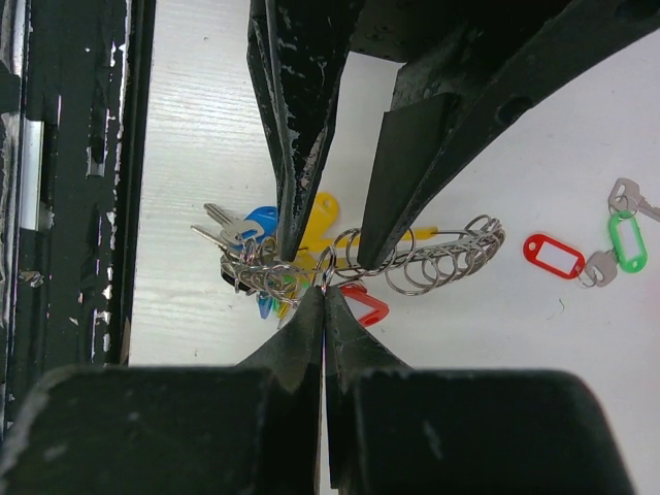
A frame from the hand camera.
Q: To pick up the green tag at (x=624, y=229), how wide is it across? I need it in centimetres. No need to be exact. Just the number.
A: 2
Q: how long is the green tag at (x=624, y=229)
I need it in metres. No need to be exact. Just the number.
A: 0.05
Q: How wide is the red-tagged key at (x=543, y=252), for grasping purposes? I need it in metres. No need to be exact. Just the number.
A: 0.02
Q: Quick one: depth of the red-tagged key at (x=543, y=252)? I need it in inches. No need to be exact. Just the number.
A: 11
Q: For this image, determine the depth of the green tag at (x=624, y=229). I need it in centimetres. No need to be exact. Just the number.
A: 29
